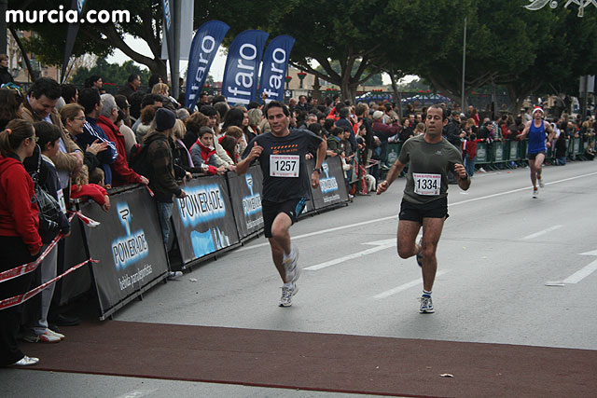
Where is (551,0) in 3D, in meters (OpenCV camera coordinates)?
(8.45, -6.63, 28.22)

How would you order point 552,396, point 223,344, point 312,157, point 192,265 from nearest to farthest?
point 552,396 < point 223,344 < point 192,265 < point 312,157

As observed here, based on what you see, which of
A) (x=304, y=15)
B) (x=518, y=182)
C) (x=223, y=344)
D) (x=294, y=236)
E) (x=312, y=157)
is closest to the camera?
(x=223, y=344)

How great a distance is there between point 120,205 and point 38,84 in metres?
1.49

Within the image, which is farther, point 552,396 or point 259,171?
point 259,171

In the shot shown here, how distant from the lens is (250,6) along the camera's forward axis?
33250 millimetres

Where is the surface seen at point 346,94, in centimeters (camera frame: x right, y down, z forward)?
(273, -594, 4809)

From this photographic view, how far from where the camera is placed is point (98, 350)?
6898 mm

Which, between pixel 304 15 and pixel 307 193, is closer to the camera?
pixel 307 193

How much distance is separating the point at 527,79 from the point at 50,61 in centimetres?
3888

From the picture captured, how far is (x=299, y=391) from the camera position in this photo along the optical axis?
581 cm

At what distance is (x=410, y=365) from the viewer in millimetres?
6426

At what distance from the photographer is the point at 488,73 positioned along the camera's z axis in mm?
59312

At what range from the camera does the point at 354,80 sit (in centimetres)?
4991

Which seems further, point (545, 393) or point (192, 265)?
point (192, 265)

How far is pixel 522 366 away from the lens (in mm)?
6391

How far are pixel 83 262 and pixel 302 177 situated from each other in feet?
7.90

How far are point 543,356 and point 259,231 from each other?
25.1 ft

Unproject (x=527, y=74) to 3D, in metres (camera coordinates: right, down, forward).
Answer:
(16.83, -9.18, 62.16)

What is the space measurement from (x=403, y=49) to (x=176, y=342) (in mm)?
42163

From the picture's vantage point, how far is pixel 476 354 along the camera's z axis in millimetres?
6738

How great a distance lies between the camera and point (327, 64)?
48.9 meters

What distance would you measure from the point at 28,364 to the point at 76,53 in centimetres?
2876
